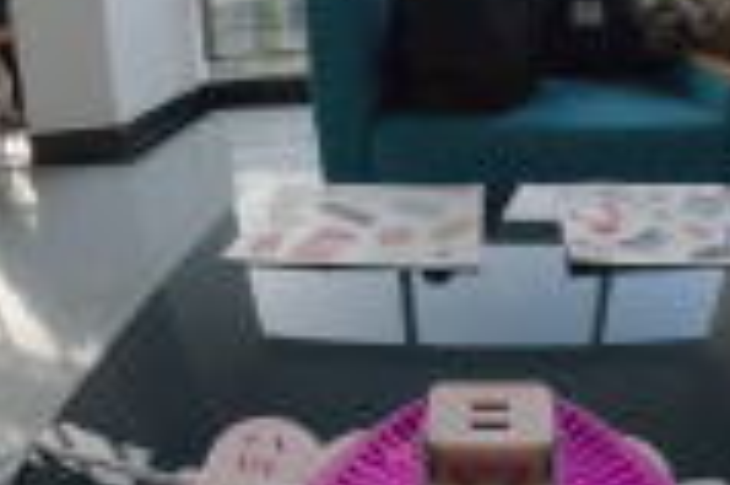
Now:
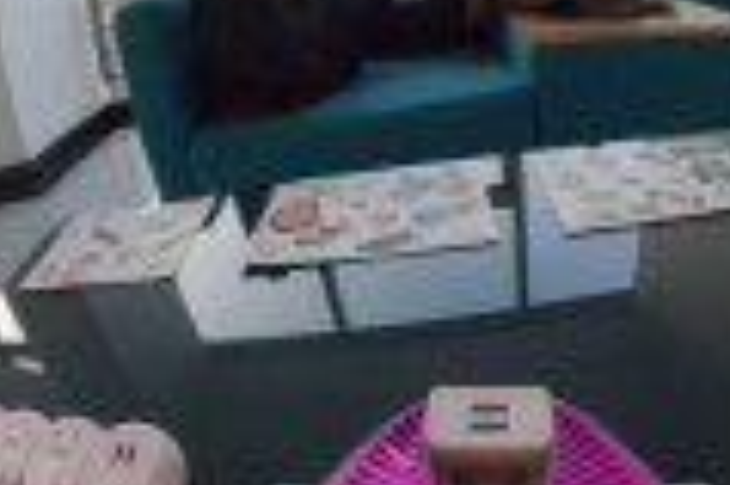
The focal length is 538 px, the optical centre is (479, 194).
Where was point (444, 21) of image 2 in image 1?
[621, 49]
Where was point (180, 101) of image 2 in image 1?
[367, 84]
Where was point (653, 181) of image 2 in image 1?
out of view
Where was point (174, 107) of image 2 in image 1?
[361, 91]
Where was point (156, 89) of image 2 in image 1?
[344, 69]
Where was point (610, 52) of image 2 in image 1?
out of view
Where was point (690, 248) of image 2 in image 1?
out of view
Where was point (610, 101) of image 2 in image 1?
out of view
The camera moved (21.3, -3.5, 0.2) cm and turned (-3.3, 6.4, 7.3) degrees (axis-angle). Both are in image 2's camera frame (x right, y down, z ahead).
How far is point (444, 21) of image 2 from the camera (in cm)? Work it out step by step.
Match in image 1: (621, 49)
Lens distortion: too large to triangulate
Depth ≈ 115.6 cm
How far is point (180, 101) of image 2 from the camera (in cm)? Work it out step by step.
Match in image 1: (367, 84)
Lens distortion: too large to triangulate
Depth ≈ 80.9 cm
